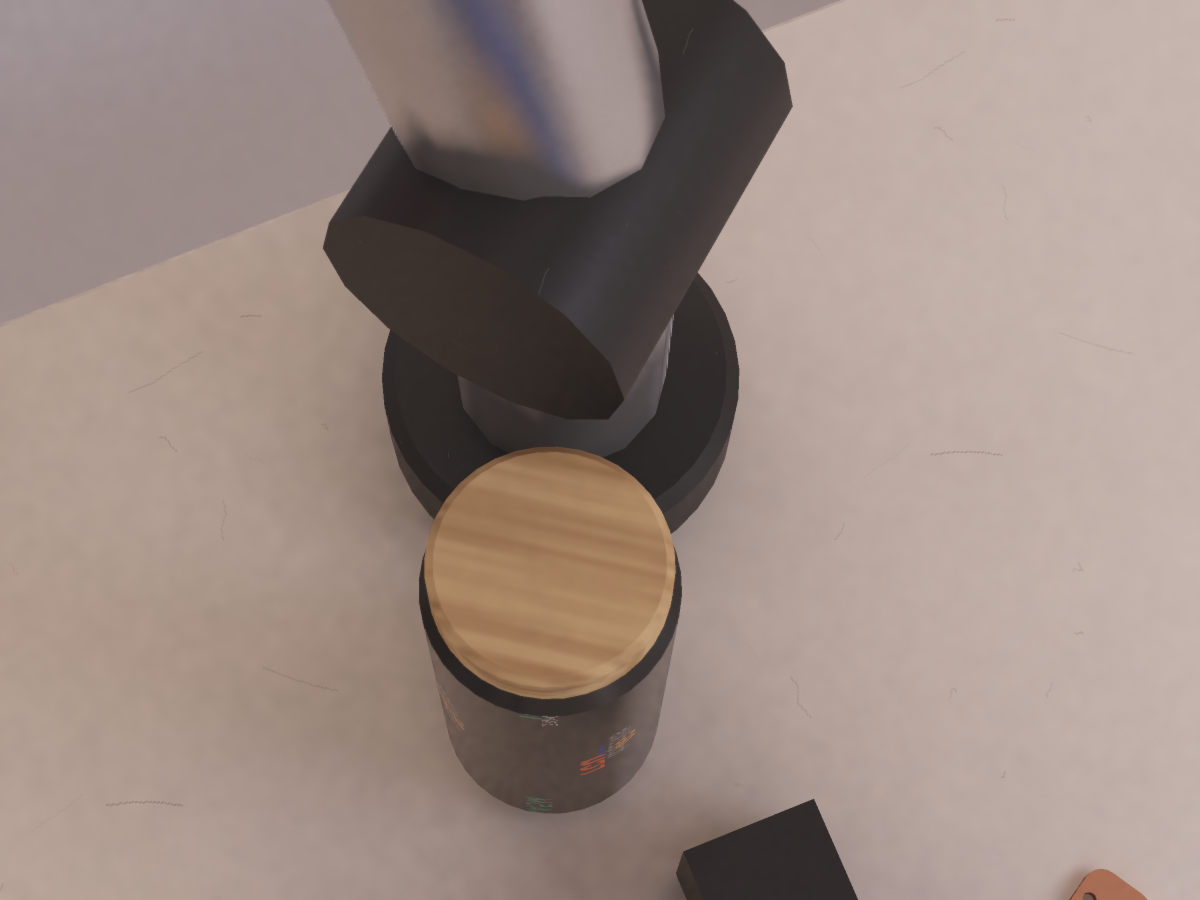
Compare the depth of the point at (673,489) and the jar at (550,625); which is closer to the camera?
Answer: Looking at the point at (673,489) and the jar at (550,625), what sits nearer the lens is the jar at (550,625).
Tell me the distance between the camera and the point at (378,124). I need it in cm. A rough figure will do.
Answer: The estimated depth of the point at (378,124) from the camera is 93 centimeters.
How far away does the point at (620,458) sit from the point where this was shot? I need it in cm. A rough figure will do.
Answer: In this image, the depth of the point at (620,458) is roughly 60 centimeters.
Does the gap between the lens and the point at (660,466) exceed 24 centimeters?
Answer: Yes.
